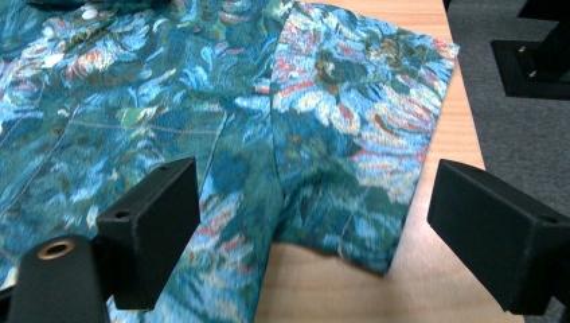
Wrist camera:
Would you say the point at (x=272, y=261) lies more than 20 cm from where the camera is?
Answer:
no
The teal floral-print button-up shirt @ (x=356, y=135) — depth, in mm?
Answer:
162 mm
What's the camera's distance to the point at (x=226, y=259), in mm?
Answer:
126 mm
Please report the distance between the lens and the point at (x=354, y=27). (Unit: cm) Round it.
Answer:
20 cm
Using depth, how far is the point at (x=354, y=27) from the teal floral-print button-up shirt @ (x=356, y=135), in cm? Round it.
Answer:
9 cm
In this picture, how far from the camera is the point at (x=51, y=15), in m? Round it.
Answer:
0.25 m
